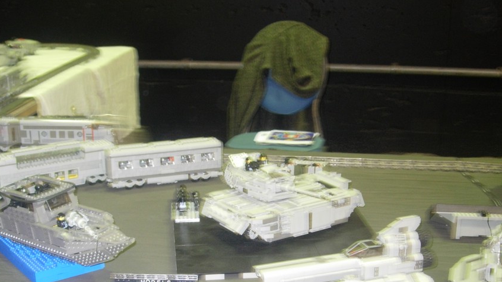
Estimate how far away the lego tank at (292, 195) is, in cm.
155.5
